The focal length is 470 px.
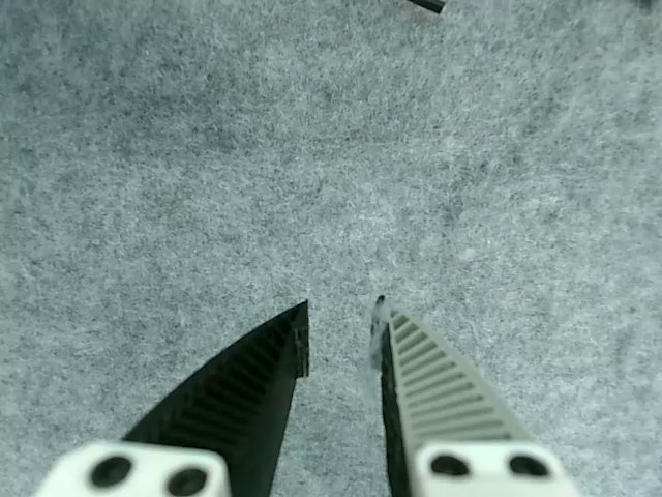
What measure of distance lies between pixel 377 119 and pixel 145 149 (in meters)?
0.084

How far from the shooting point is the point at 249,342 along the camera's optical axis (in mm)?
112

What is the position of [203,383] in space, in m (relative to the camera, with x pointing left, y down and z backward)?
(0.026, 0.028, -0.096)

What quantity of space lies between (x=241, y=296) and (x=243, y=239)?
0.025m

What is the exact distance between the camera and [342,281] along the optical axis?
18.5 centimetres

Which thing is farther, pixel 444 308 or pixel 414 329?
pixel 444 308

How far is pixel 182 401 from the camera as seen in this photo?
0.298 feet

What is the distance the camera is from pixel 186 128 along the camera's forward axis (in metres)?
0.166

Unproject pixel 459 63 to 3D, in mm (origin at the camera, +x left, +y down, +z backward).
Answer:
(-42, -60, -153)

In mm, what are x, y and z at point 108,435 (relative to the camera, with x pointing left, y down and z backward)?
(104, 88, -221)

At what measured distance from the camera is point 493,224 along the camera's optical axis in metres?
0.172

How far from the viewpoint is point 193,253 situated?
0.603ft

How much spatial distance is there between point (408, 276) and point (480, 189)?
0.042 m

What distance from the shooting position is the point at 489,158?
164 mm

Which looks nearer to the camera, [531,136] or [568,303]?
[531,136]

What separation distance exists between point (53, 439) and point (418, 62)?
0.232 metres

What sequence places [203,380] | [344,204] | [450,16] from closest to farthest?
[203,380] < [450,16] < [344,204]

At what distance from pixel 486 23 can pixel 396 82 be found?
0.107ft

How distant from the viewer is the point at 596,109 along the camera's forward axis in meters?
0.156

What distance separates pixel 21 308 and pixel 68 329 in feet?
0.069

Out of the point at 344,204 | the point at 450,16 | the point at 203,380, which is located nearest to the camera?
the point at 203,380

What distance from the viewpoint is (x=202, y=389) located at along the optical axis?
95mm
